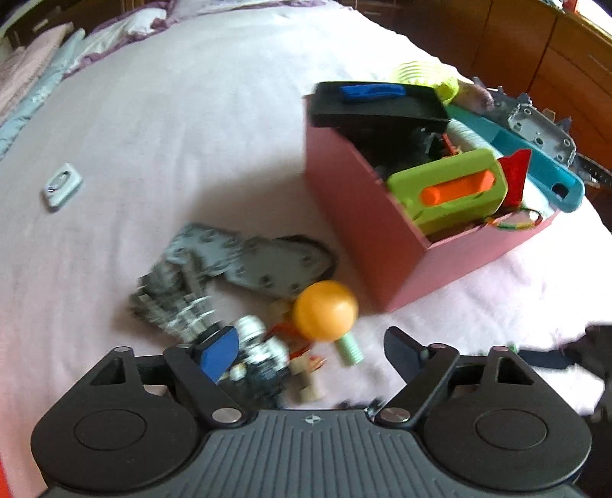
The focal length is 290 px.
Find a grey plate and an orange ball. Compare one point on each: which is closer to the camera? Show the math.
Grey plate: pixel (260, 260), depth ≈ 21.7 cm
Orange ball: pixel (324, 315), depth ≈ 16.9 cm
Compare the depths: 16.9 < 21.7
Closer: orange ball
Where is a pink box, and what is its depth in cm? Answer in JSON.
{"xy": [360, 215], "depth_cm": 19.4}
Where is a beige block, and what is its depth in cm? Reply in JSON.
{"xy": [310, 382], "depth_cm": 17.9}
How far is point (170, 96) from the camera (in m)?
0.394
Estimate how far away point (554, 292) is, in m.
0.220
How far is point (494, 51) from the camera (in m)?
0.870
